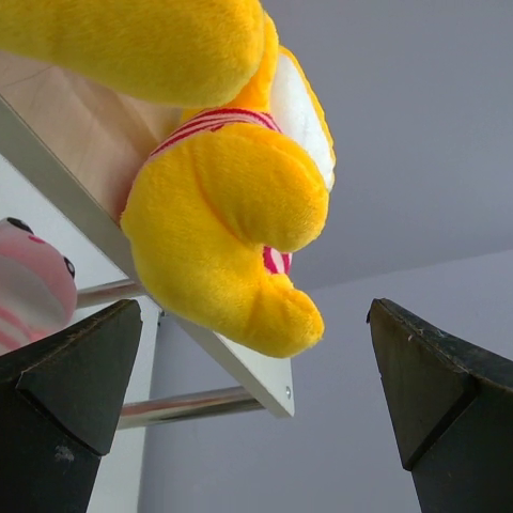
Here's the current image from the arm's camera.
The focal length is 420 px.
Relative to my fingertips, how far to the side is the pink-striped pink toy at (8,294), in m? It comes to 0.227 m left.
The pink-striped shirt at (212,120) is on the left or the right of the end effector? That's left.
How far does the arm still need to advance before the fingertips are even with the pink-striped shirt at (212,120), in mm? Looks like 62 mm.
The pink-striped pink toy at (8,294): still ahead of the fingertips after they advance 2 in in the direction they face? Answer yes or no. yes
